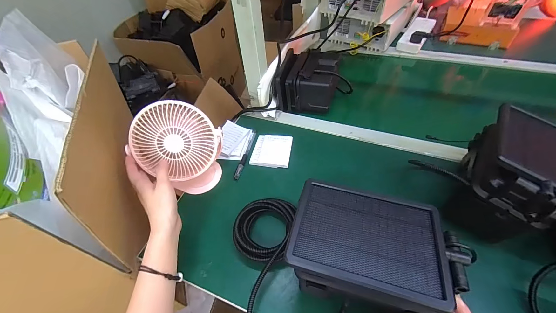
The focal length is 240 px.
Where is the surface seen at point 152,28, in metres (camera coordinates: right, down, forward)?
(-0.707, -0.725, 1.354)

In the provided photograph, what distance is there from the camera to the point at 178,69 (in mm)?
1315

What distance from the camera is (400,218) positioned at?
288 millimetres

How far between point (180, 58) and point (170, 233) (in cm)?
115.2

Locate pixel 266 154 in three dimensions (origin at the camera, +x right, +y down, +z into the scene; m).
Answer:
(-0.026, -0.005, 0.535)

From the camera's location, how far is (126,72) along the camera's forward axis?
1.200m

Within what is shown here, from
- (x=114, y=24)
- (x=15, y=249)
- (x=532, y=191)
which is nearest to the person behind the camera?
(x=532, y=191)

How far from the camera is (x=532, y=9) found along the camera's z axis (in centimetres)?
101.1

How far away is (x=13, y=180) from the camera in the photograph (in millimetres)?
533

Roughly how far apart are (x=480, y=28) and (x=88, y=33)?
1866 millimetres

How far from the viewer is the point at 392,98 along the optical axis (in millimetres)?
1626

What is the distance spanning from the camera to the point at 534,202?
0.303m

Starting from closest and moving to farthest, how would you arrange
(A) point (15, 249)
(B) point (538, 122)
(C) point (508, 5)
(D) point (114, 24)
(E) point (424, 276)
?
(E) point (424, 276)
(B) point (538, 122)
(A) point (15, 249)
(C) point (508, 5)
(D) point (114, 24)

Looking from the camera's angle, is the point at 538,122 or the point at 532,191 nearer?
the point at 532,191

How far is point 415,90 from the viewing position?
150.3 cm

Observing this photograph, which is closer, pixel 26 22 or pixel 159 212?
pixel 159 212

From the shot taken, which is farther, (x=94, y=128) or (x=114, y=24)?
(x=114, y=24)

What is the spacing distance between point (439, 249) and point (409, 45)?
0.739 metres

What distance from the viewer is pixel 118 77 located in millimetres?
1047

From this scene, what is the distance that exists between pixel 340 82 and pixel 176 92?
86.0 centimetres

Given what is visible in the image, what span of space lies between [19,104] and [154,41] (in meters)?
1.045

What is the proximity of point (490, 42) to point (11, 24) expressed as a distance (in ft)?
3.901

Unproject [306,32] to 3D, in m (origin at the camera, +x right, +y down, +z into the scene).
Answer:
(0.083, -0.367, 0.709)
